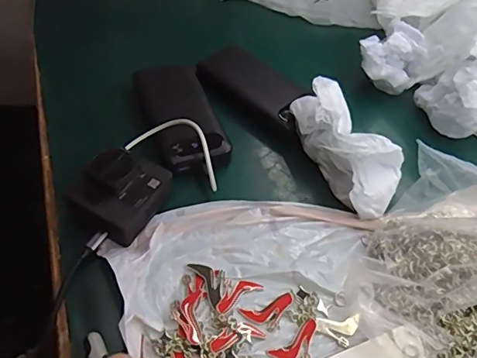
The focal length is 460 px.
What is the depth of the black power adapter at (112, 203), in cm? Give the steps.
Edges: (144, 159), (96, 230)
Physical size ≈ 8.1 cm
Apparent size = √((144 - 96)² + (230 - 159)²) = 86 px
Distance = focal length × physical size / apparent size = 460 × 8.1 / 86 = 43.3 cm
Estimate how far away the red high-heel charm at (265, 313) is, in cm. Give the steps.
Edges: (240, 314), (293, 296)
Physical size ≈ 4.7 cm
Apparent size = √((293 - 240)² + (314 - 296)²) = 56 px
Distance = focal length × physical size / apparent size = 460 × 4.7 / 56 = 38.6 cm
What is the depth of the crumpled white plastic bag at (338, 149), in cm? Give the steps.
Edges: (294, 100), (391, 200)
Physical size ≈ 14.2 cm
Apparent size = √((391 - 294)² + (200 - 100)²) = 139 px
Distance = focal length × physical size / apparent size = 460 × 14.2 / 139 = 47.0 cm
